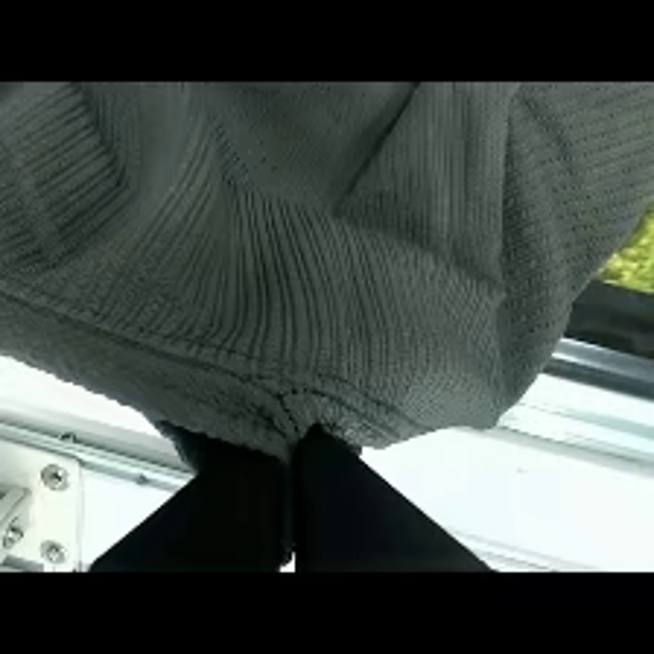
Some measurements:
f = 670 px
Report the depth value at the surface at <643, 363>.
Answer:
~35.9 cm
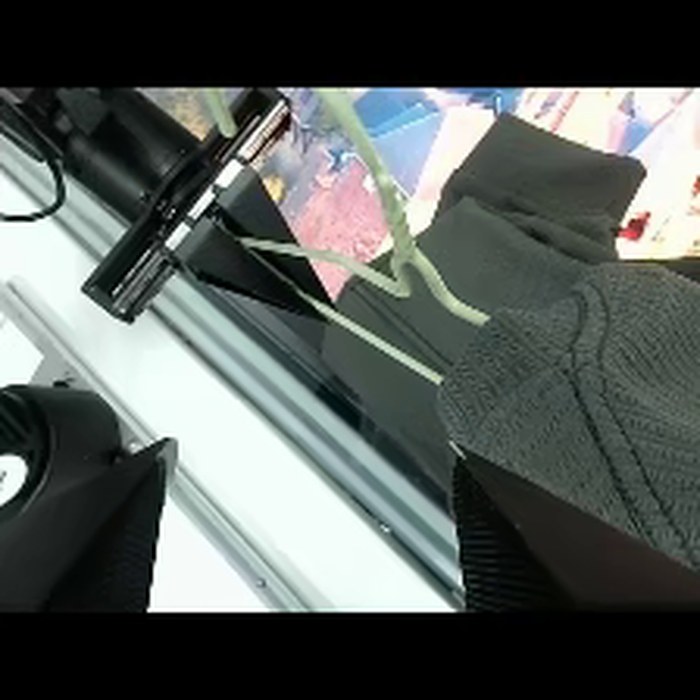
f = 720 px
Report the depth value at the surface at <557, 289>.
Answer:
~38.3 cm
